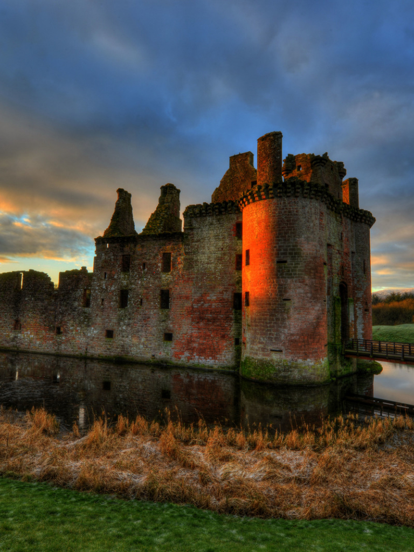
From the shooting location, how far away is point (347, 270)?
1994cm

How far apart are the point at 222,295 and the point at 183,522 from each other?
15.2m

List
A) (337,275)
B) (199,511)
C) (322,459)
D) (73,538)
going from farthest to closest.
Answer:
1. (337,275)
2. (322,459)
3. (199,511)
4. (73,538)

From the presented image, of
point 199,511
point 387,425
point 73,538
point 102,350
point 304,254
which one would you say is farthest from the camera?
point 102,350

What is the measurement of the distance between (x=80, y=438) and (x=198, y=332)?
11819 millimetres

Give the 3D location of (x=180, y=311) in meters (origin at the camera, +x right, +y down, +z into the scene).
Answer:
(-1.80, 2.46, 20.59)

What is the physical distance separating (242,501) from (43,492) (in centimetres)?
362

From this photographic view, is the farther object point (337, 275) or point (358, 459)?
point (337, 275)

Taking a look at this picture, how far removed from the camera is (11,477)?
6176 millimetres

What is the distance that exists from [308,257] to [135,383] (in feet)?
36.7

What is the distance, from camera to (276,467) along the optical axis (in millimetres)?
7000

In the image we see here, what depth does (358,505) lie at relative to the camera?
5.42 m

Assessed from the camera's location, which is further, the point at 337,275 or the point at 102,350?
the point at 102,350

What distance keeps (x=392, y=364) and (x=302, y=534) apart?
2542 centimetres

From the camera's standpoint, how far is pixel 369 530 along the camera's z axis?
4.65 metres

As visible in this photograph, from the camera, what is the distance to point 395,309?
67.1m

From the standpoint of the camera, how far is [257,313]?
53.3 ft

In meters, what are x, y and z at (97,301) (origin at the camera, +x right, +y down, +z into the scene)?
(-8.58, 2.00, 23.47)

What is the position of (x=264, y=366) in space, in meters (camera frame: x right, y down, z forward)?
(2.98, 4.68, 15.56)

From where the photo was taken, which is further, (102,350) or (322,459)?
(102,350)

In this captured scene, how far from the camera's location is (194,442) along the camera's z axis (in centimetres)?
850

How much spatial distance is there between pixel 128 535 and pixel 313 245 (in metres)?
14.6

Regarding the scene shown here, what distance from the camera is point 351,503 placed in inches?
217
